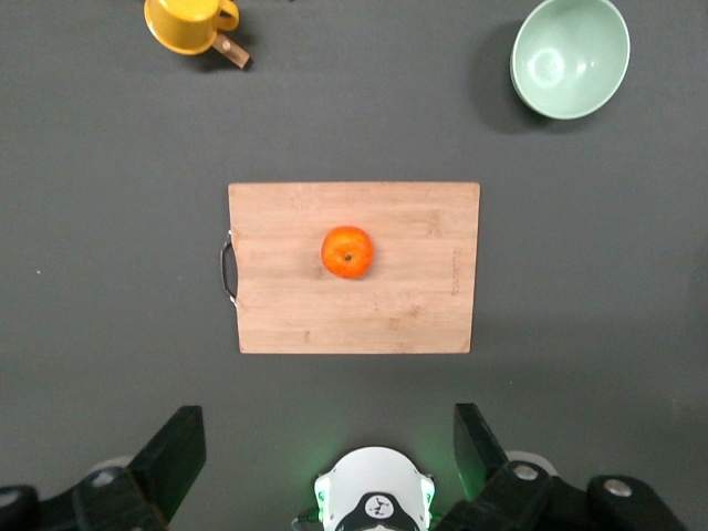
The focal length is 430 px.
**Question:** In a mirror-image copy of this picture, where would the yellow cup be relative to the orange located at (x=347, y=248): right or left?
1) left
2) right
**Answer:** 2)

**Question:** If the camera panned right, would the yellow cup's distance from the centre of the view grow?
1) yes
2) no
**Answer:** 1)

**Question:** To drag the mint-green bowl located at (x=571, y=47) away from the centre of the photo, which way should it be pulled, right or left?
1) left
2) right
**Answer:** 2)

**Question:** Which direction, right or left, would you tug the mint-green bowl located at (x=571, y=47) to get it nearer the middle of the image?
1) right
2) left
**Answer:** 2)

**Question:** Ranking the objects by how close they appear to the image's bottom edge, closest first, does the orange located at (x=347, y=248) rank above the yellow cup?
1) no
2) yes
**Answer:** 2)

